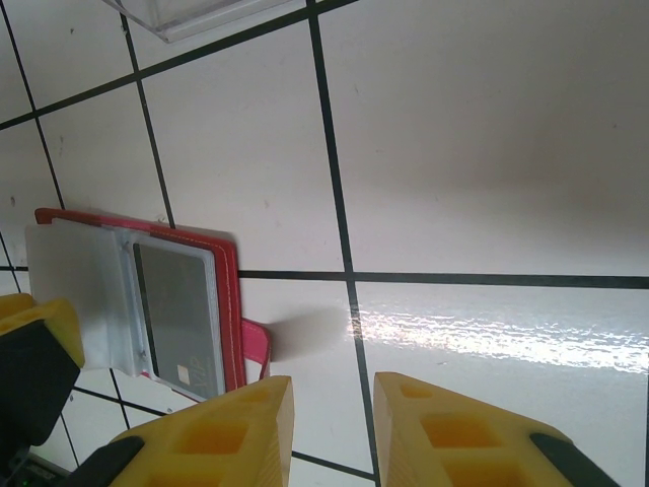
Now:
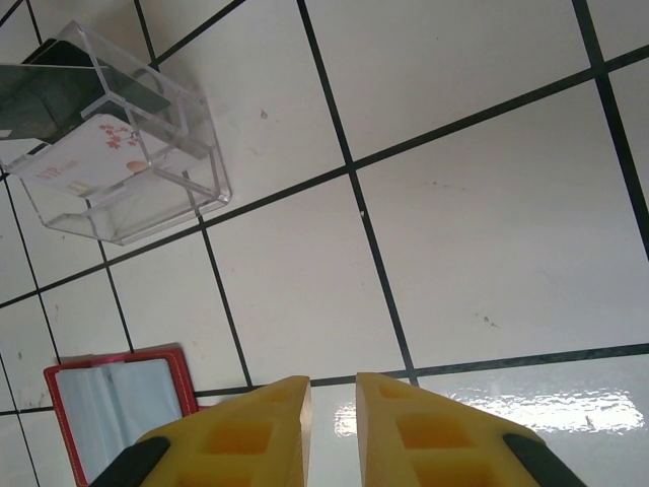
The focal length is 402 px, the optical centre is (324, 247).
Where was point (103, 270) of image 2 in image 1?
[133, 85]
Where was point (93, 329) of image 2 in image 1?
[113, 172]
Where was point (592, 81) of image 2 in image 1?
out of view
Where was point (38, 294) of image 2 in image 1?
[35, 118]
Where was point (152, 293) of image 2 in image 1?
[208, 124]
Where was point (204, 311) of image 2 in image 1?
[291, 156]
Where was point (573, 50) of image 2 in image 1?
out of view
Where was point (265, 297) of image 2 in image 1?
[406, 139]
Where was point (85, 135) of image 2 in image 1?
out of view
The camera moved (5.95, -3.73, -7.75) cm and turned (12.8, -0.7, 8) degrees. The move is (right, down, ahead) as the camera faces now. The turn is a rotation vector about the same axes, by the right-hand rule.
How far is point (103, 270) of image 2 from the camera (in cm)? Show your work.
Match in image 1: (133, 85)
Lens distortion: small
With the camera's turn undone = (133, 85) rotated by (-12.8, 0.7, -8) degrees = (136, 208)
Shift in y = 208 - 270 = -62 px
Pixels from centre = 208 - 247 = -39 px
Depth = (focal length · move down - pixels from centre · move ahead) / shift = (402 · (-3.73) - (-39) · (-7.75)) / (-62) = (-1499.46 - 302.25) / (-62) = -1801.71 / (-62) = 29.1 cm
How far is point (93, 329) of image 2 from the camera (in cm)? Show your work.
Match in image 1: (113, 172)
Lens distortion: small
With the camera's turn undone = (113, 172) rotated by (-12.8, 0.7, -8) degrees = (119, 292)
Shift in y = 292 - 329 = -37 px
Pixels from centre = 292 - 247 = 45 px
Depth = (focal length · move down - pixels from centre · move ahead) / shift = (402 · (-3.73) - 45 · (-7.75)) / (-37) = (-1499.46 - (-348.75)) / (-37) = -1150.71 / (-37) = 31.1 cm
